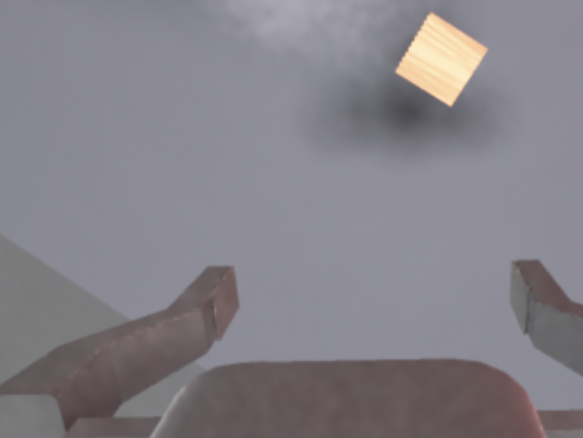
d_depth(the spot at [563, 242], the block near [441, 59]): 0.049 m
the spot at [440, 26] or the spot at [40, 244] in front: the spot at [440, 26]
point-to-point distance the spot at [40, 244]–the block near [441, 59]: 0.274 m
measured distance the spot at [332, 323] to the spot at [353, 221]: 0.073 m
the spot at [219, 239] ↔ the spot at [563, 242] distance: 0.207 m
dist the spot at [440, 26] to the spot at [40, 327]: 1.423 m
